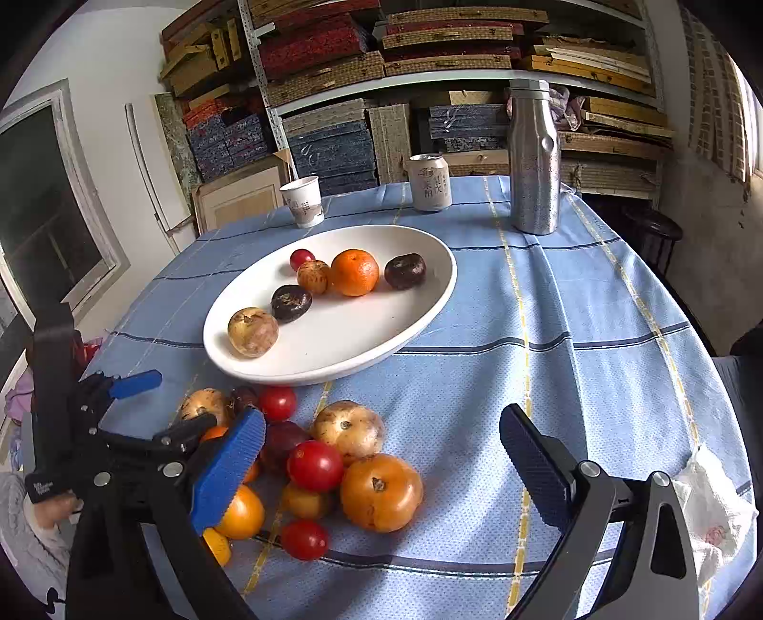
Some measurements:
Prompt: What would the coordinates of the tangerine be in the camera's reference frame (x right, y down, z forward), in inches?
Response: [-1.0, -1.9, 10.5]

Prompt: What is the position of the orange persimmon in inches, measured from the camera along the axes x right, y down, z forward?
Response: [0.0, 3.2, 5.1]

